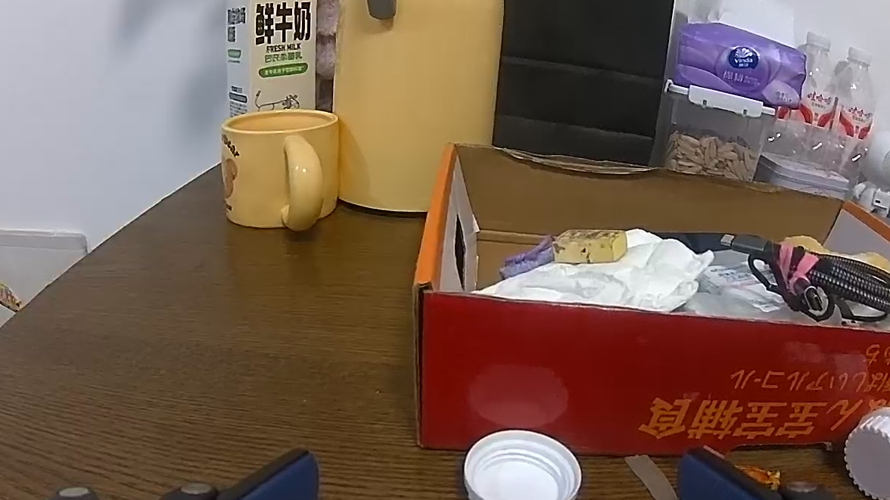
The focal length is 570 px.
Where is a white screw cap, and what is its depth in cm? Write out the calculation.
Position in the image: (523, 483)
Edges: (464, 482), (581, 482)
Span in pixels = 581 − 464 = 117 px
Real span ≈ 4.1 cm
Distance from the camera = focal length × real span ÷ span in pixels = 570 × 4.1 ÷ 117 = 20.0 cm
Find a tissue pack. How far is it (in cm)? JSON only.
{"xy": [739, 63], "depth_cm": 48.5}
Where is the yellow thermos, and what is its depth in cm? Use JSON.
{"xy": [421, 60], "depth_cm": 39.1}
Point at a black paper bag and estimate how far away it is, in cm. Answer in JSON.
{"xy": [587, 22], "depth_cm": 50.3}
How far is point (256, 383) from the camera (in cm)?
24.5
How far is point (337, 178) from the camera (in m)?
0.439
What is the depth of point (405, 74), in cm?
39.5
